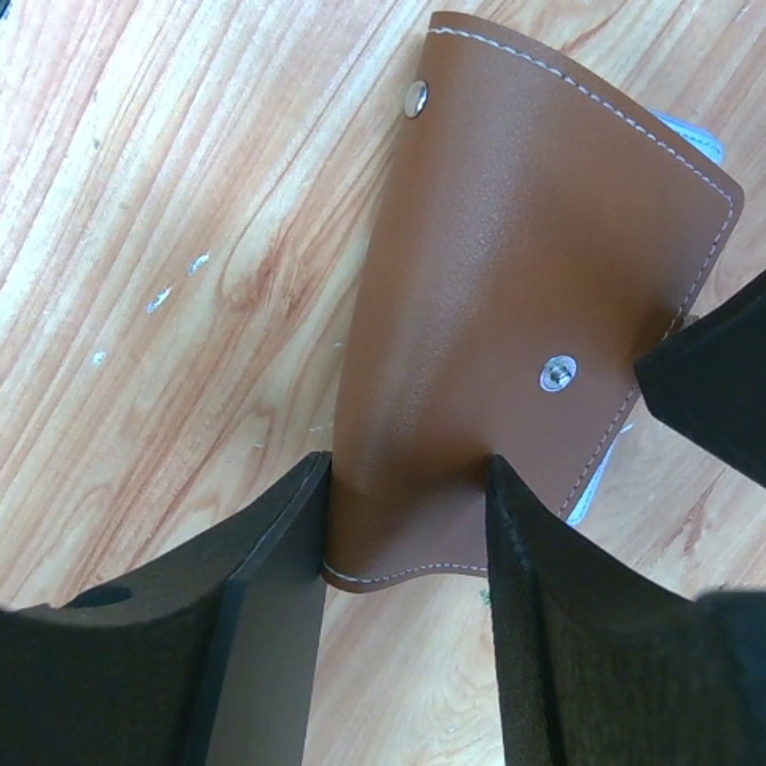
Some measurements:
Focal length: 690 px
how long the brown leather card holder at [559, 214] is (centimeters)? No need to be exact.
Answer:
Somewhere around 11 centimetres.
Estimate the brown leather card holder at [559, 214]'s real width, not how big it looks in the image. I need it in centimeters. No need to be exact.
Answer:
The brown leather card holder at [559, 214]: about 6 centimetres.
